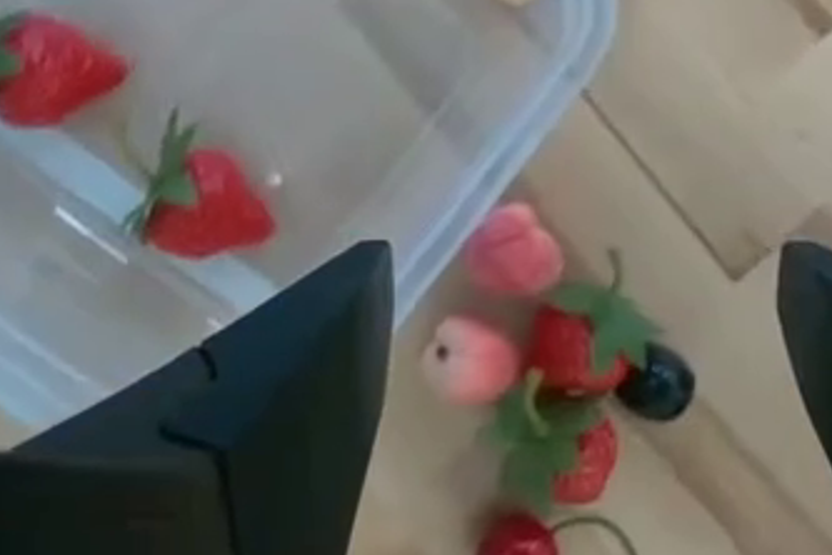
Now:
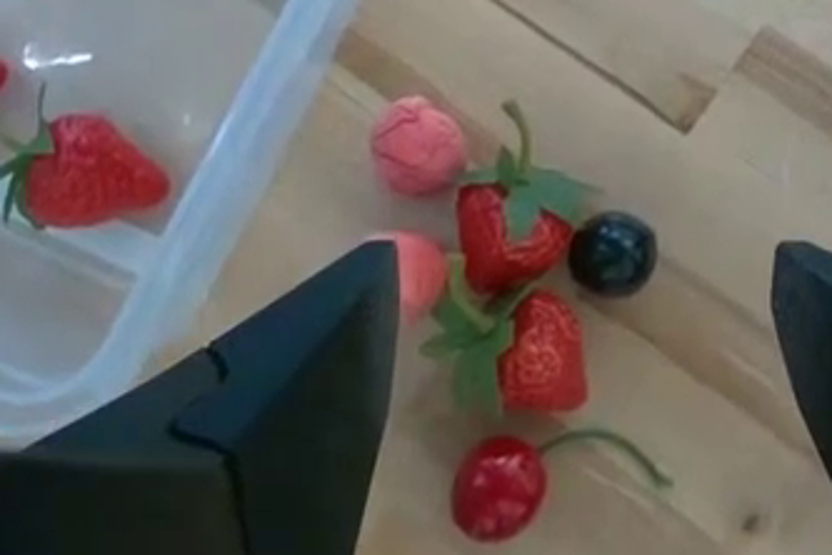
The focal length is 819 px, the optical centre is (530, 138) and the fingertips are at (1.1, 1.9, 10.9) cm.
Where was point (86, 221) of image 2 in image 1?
[200, 252]
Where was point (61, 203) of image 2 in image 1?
[182, 234]
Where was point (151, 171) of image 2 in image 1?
[261, 212]
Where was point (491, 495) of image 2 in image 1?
out of view
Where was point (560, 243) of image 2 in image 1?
[625, 378]
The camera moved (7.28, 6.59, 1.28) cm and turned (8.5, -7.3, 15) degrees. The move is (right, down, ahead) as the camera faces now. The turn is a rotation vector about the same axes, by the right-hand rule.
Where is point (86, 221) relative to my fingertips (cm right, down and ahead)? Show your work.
In image 1: (200, 252)
Lens distortion: small
Without the rotation = (200, 252) rotated by (-8.5, 7.3, -15) degrees = (361, 440)
Disparity in x = 361 - 86 = 275 px
Pixels from centre = 361 - 530 = -169 px
Depth = (focal length * move right - pixels from centre * move ahead) / disparity = (819 * 7.28 - (-169) * 1.28) / 275 = (5962.32 - (-216.32)) / 275 = 6178.64 / 275 = 22.5 cm
Right of the camera = (x - centre x) * depth / focal length = (86 - 530) * 22.5 / 819 = -12.2 cm
Down from the camera = (y - centre y) * depth / focal length = (221 - 138) * 22.5 / 819 = 2.3 cm
Offset = (right, down, depth) - fingertips = (-12.2, 2.3, 22.5) - (1.1, 1.9, 10.9) = (-13.3, 0.4, 11.6) cm
If I closed now, would that point be between the fingertips? no
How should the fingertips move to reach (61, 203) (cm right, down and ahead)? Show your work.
In image 1: (182, 234)
Lens distortion: small
Without the rotation = (182, 234) rotated by (-8.5, 7.3, -15) degrees = (340, 426)
Disparity in x = 340 - 61 = 279 px
Pixels from centre = 340 - 530 = -190 px
Depth = (focal length * move right - pixels from centre * move ahead) / disparity = (819 * 7.28 - (-190) * 1.28) / 279 = (5962.32 - (-243.2)) / 279 = 6205.52 / 279 = 22.2 cm
Right of the camera ~ -12.9 cm
Down from the camera ~ 1.8 cm
Offset = (right, down, depth) - fingertips = (-12.9, 1.8, 22.2) - (1.1, 1.9, 10.9) = (-14.0, -0.1, 11.3) cm
If I closed now, would that point be between the fingertips? no
